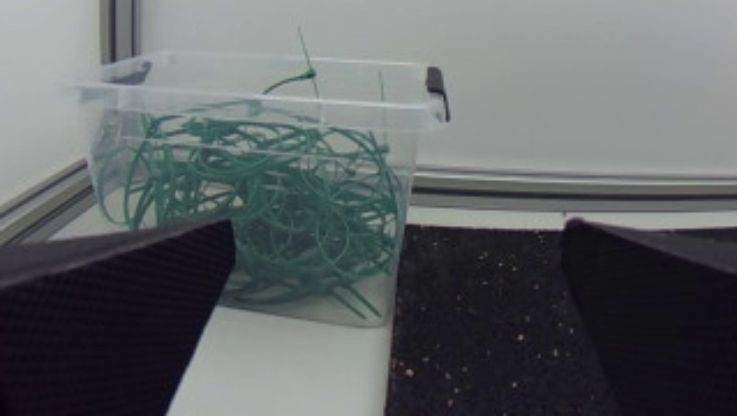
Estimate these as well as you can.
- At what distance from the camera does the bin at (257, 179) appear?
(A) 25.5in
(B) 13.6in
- (B) 13.6in
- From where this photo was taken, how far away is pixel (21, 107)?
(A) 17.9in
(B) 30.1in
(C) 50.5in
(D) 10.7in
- (A) 17.9in
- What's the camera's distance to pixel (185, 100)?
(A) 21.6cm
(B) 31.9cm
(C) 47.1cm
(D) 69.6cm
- (B) 31.9cm
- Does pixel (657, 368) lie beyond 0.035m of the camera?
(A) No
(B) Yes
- (B) Yes
